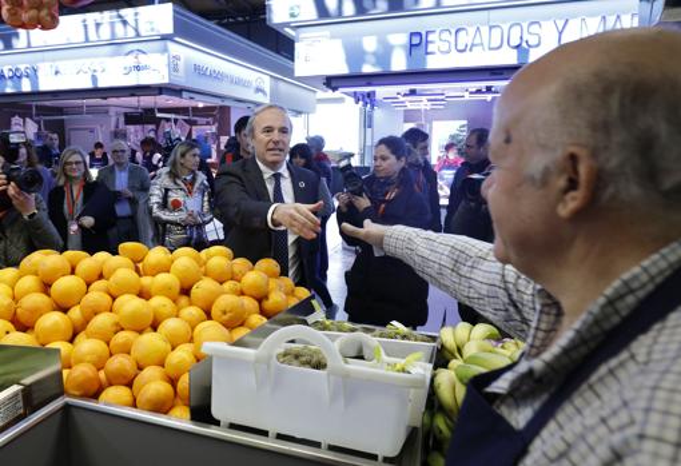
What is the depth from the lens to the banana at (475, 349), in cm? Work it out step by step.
Opposite edges: (461, 352), (491, 342)
Physical size across the view ≈ 9.6 cm
Apparent size = √((491 − 461)² + (352 − 342)²) = 32 px
Focal length ≈ 490 px
Distance from the camera = focal length × physical size ÷ apparent size = 490 × 9.6 ÷ 32 = 147.0 cm
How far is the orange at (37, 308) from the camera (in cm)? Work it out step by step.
Opposite edges: (19, 324), (51, 298)
Physical size across the view ≈ 13.2 cm
Apparent size = √((51 − 19)² + (324 − 298)²) = 41 px
Distance from the camera = focal length × physical size ÷ apparent size = 490 × 13.2 ÷ 41 = 157.8 cm
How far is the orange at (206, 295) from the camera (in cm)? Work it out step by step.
Opposite edges: (214, 280), (195, 305)
Physical size across the view ≈ 10.3 cm
Apparent size = √((214 − 195)² + (305 − 280)²) = 31 px
Distance from the camera = focal length × physical size ÷ apparent size = 490 × 10.3 ÷ 31 = 162.8 cm
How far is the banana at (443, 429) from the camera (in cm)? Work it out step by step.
Opposite edges: (443, 412), (443, 443)
Physical size across the view ≈ 7.7 cm
Apparent size = 443 − 412 = 31 px
Distance from the camera = focal length × physical size ÷ apparent size = 490 × 7.7 ÷ 31 = 121.7 cm
